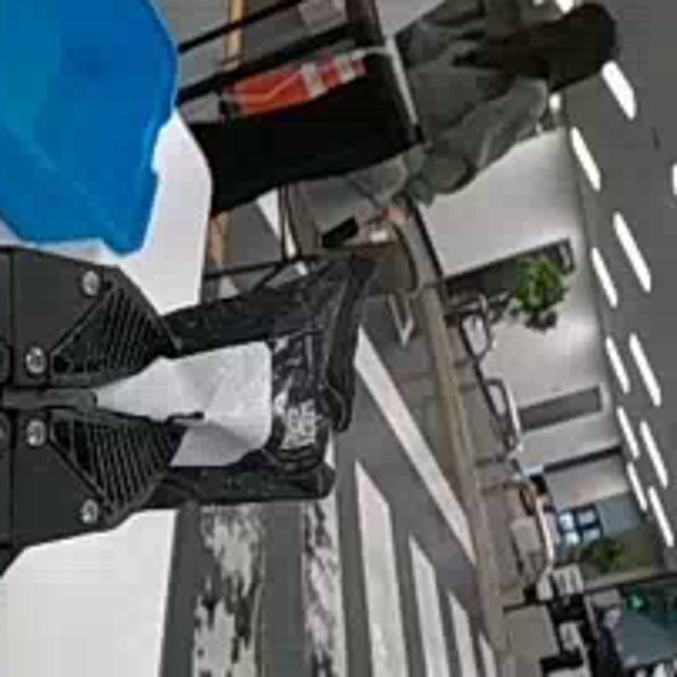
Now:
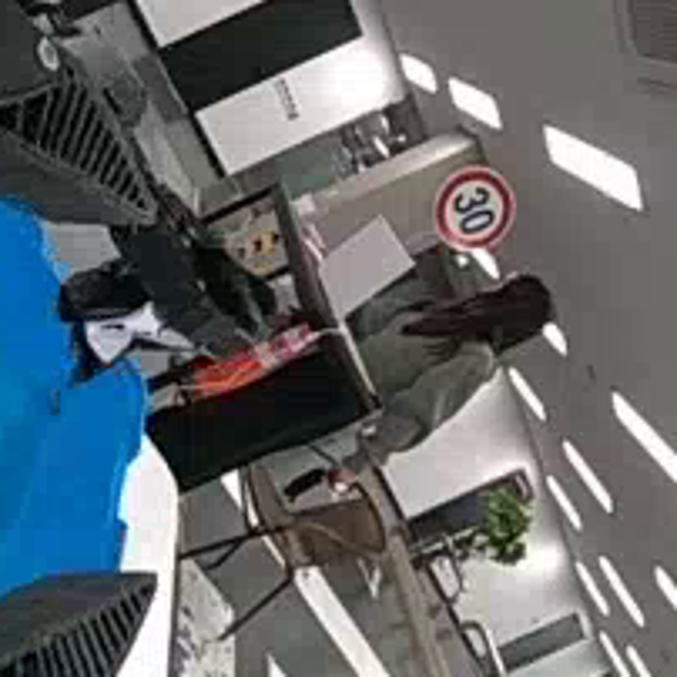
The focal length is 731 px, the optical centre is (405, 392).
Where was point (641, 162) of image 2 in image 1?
out of view
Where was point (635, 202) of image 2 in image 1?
out of view
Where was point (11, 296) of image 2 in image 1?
out of view
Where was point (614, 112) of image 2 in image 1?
out of view
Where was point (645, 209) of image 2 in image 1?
out of view
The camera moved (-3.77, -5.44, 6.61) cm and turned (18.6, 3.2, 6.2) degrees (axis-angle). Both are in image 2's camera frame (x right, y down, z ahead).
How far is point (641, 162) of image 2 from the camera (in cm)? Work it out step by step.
Same point in image 1: out of view, so can't triangulate
Estimated depth ≈ 378.0 cm
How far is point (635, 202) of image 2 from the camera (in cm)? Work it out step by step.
Same point in image 1: out of view, so can't triangulate
Estimated depth ≈ 398.8 cm
